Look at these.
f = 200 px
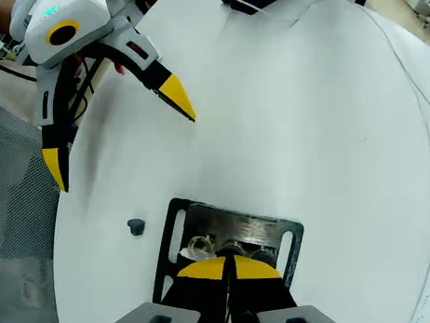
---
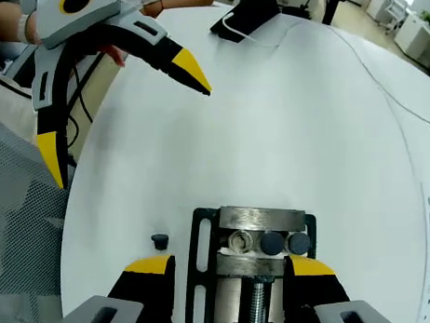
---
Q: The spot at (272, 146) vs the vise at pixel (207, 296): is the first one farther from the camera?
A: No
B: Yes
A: B
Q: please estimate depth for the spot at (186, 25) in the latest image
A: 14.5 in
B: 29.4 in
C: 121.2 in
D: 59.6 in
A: A
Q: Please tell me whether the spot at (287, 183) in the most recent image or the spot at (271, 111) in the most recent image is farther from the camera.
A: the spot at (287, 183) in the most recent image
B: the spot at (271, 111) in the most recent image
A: B
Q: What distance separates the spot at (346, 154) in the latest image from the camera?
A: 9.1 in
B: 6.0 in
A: A
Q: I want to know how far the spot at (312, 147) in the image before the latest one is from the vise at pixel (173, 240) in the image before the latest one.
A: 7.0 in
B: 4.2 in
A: A
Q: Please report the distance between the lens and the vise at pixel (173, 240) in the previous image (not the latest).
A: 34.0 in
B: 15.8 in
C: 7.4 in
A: C
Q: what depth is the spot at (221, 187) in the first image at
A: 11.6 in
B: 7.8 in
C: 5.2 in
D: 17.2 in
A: B
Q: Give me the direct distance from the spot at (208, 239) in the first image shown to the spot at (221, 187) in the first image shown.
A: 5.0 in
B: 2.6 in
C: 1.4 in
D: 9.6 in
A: B
